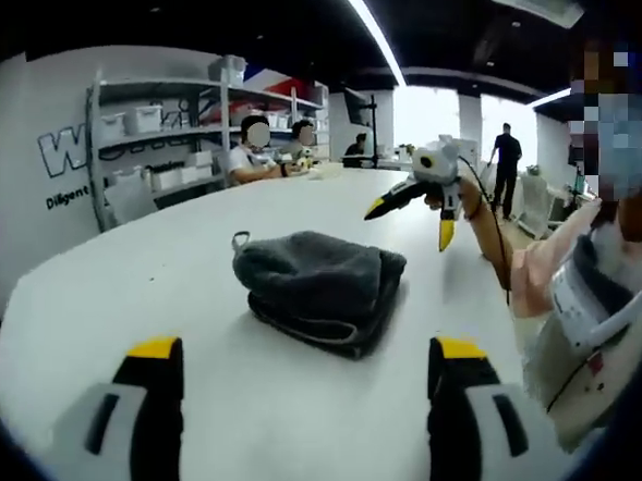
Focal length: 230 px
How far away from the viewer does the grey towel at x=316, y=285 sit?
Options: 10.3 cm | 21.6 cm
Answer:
21.6 cm
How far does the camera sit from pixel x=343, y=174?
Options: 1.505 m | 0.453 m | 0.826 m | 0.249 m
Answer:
1.505 m
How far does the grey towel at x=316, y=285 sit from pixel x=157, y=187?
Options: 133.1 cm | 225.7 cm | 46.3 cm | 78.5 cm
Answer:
225.7 cm
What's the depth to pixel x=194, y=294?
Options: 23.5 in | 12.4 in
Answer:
12.4 in
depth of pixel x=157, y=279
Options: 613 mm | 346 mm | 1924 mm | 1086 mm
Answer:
346 mm
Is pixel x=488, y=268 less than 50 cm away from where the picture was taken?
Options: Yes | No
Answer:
Yes
